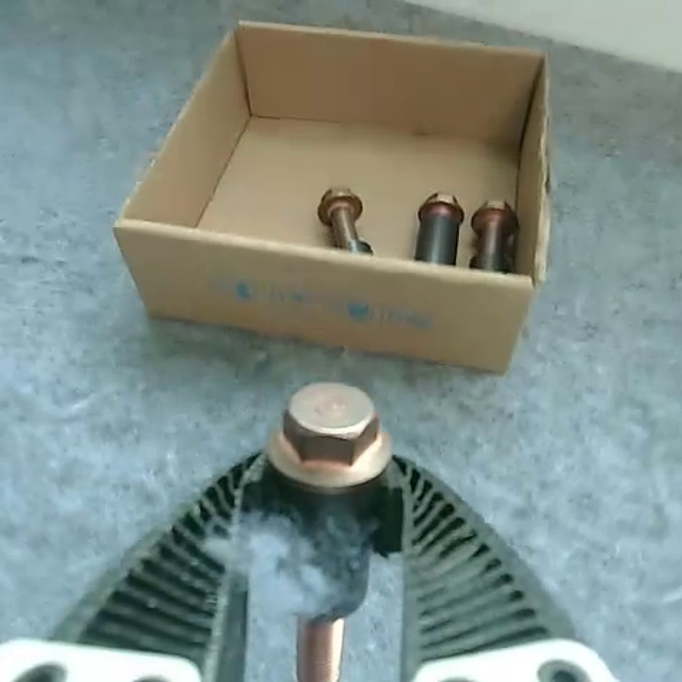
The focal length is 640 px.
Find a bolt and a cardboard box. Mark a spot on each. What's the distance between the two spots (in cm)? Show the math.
Bolt: at (330, 428), depth ≈ 10.4 cm
Cardboard box: at (321, 304), depth ≈ 24.2 cm
Offset across the image ≈ 3.0 cm
Depth offset = 24.2 - 10.4 = 13.8 cm
Distance = sqrt(offset across the image^2 + depth offset^2) = sqrt(3.0^2 + 13.8^2) = 14.1 cm
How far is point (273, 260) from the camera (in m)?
0.227
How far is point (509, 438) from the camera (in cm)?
24.0
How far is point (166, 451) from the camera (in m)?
0.237
